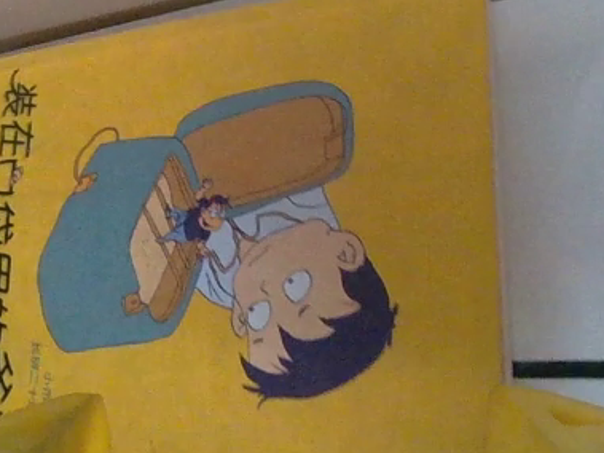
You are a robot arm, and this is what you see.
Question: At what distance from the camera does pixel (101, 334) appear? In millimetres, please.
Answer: 168mm

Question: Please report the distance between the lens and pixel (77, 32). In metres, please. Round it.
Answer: 0.24m

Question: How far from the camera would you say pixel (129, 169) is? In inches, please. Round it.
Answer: 7in

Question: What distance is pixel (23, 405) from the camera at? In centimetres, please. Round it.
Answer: 17cm

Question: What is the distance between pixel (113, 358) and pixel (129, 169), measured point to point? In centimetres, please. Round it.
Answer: 5cm

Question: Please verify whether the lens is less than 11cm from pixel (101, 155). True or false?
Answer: False

